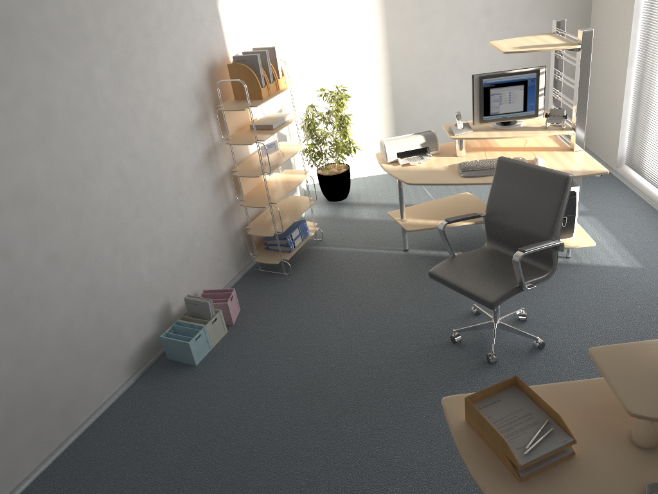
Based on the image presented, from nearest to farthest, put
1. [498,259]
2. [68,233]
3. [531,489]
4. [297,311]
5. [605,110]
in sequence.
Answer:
[531,489], [68,233], [498,259], [297,311], [605,110]

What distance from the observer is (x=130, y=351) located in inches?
145

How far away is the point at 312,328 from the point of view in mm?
3939

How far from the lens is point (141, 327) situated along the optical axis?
12.3 ft

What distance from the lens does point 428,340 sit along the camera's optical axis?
12.0 ft

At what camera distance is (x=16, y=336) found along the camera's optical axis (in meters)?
2.96

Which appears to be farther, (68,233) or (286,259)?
(286,259)

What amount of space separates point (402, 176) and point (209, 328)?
174 cm

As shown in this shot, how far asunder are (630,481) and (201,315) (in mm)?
2812

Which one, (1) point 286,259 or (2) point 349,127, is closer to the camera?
(1) point 286,259

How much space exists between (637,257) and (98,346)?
3.73 m

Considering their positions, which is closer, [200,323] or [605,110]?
[200,323]

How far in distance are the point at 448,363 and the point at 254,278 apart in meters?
1.84

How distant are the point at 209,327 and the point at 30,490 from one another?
1.35 metres

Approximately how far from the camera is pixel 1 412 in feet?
9.60

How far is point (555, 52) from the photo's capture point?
424 centimetres

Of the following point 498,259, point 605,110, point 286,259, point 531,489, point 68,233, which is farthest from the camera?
point 605,110

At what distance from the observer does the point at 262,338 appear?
3.92m

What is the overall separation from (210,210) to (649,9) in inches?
152

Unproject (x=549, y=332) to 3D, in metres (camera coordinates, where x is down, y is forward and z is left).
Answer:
(0.53, 3.56, -1.38)

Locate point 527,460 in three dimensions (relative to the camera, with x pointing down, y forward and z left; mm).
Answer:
(686, 1831, -639)

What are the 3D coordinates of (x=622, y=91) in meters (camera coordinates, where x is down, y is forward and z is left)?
(-1.38, 5.04, -2.59)

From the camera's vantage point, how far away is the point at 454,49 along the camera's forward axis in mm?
5566
